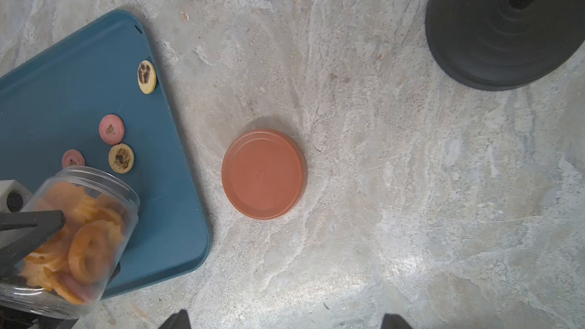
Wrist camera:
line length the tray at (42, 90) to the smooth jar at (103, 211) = 0.19 m
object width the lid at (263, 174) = 0.09 m
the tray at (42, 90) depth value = 0.32 m
